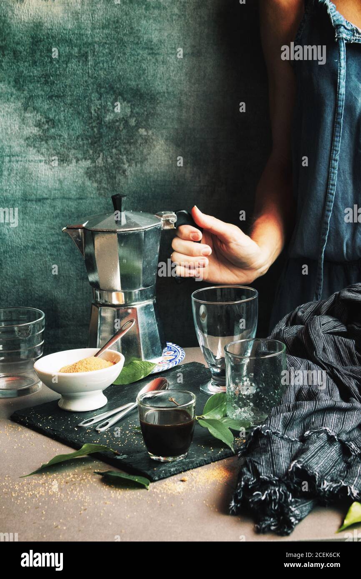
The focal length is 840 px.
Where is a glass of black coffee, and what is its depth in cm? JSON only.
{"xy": [167, 423], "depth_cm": 89.1}
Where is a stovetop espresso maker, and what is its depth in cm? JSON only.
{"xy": [124, 275], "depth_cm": 111.9}
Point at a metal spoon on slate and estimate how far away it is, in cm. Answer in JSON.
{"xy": [133, 405], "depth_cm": 101.0}
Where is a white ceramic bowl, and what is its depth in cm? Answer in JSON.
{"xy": [78, 381], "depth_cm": 98.9}
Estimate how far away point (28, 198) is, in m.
1.257
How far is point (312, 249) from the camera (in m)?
1.248
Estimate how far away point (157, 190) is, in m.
1.308
